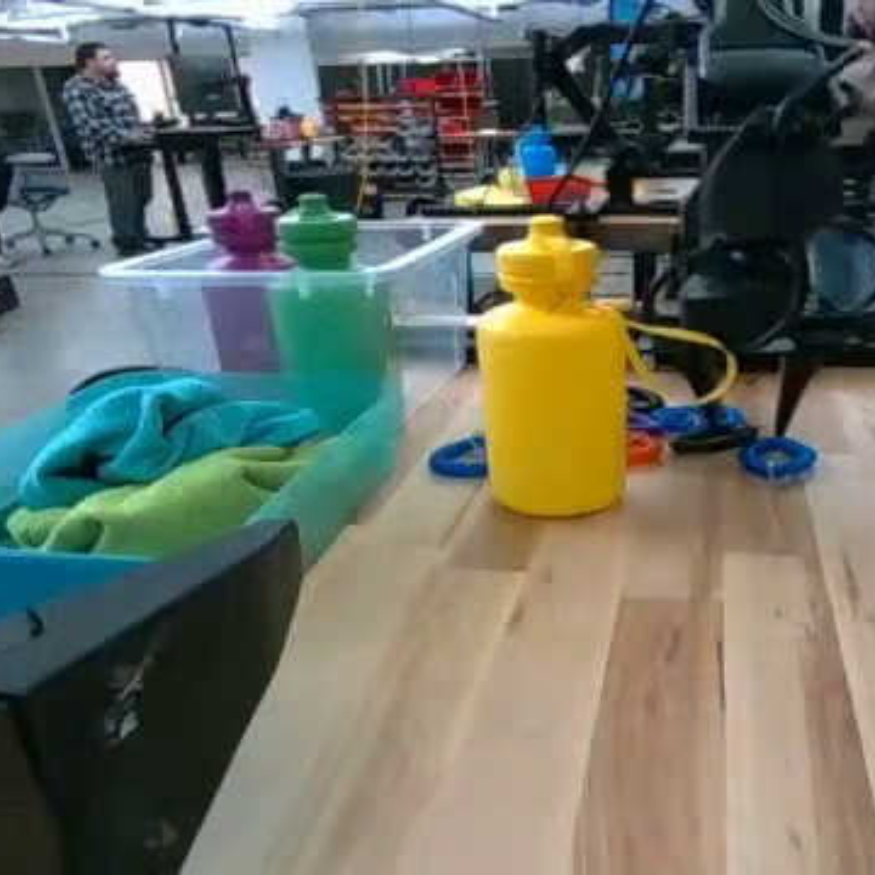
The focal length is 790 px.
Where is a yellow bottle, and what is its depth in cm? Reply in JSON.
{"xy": [550, 339], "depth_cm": 44.5}
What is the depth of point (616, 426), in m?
0.491
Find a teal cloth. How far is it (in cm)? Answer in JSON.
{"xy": [151, 426], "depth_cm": 44.9}
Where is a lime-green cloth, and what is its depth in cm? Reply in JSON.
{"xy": [156, 518], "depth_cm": 39.8}
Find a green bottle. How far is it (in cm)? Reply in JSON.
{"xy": [329, 305], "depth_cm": 57.2}
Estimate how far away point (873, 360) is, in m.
0.757
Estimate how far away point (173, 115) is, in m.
3.810
